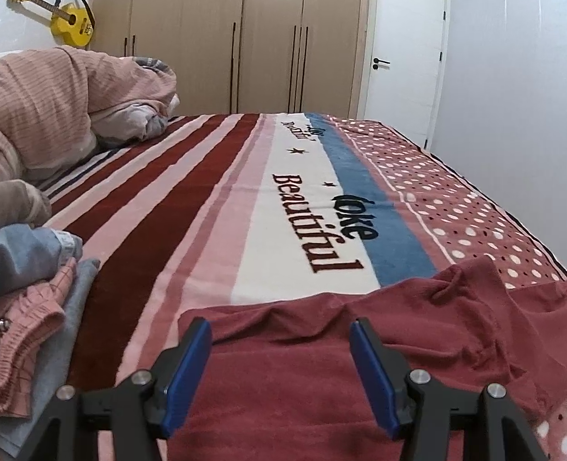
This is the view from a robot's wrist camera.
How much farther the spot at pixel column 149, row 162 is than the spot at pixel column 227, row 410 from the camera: 47.9 cm.
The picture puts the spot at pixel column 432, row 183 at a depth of 55.4 cm.
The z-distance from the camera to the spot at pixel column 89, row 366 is 15.5 cm.
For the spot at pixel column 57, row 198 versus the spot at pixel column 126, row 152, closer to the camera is the spot at pixel column 57, row 198.
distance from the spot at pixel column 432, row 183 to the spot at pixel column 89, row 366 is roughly 65.9 cm
